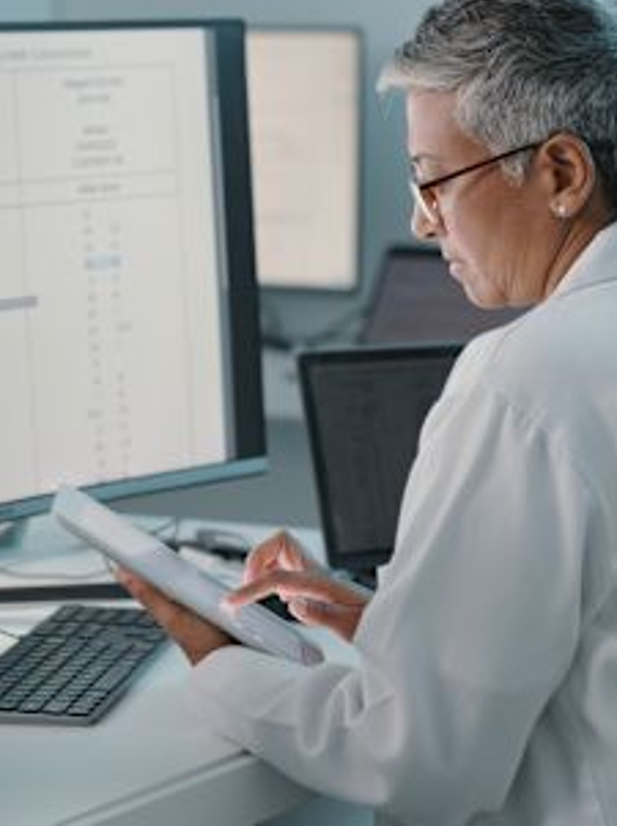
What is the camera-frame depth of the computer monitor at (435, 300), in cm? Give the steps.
Edge pixels: (362, 319), (518, 314)
Actual size across the view ≈ 22.1 cm
Size in pixels = √((518 - 362)² + (319 - 314)²) = 156 px
Focal length ≈ 2410 px
Depth = focal length · actual size / size in pixels = 2410 · 22.1 / 156 = 341.4 cm
